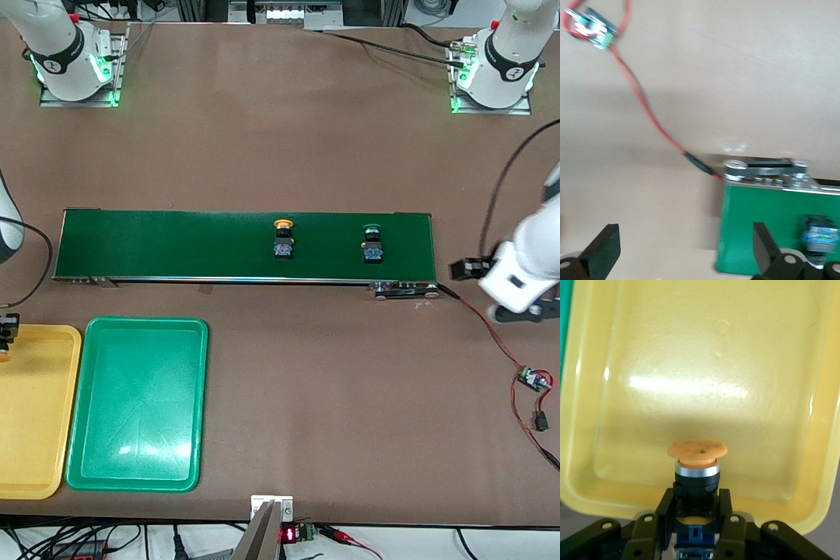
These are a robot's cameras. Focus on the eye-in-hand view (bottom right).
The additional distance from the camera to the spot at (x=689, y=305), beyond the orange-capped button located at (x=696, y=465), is 3.3 inches.
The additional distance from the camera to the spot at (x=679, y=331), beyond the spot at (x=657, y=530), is 4.7 inches.
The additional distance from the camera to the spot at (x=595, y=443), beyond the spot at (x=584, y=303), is 1.3 inches.
